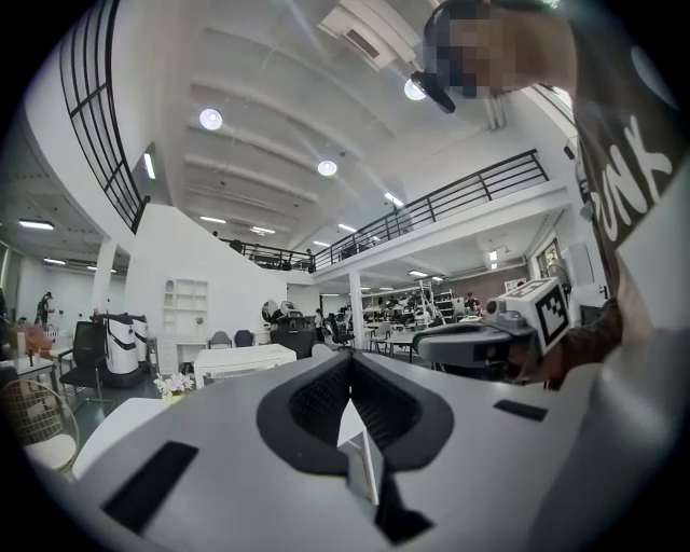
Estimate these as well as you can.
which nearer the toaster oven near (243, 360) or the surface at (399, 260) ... the toaster oven near (243, 360)
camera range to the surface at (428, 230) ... 3.28 metres
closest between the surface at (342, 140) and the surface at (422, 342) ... the surface at (422, 342)
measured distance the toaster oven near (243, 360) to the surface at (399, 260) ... 4.36 metres
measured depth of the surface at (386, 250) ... 4.22 metres
